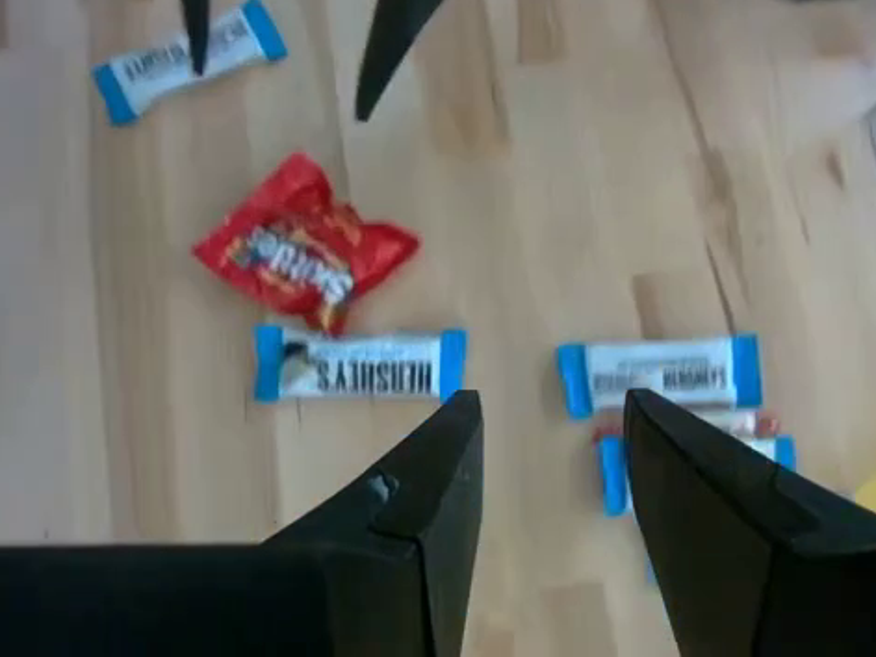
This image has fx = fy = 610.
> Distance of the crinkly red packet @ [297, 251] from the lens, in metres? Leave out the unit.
0.278
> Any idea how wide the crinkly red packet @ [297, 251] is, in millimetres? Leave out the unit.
74
